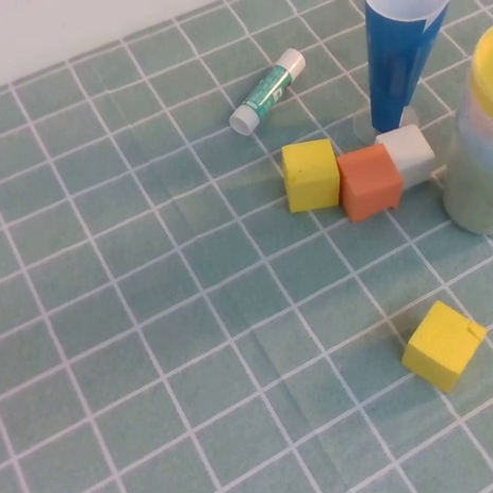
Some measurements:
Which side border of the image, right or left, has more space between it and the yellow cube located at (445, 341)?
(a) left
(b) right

a

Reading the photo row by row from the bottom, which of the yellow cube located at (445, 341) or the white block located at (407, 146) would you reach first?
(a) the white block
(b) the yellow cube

b

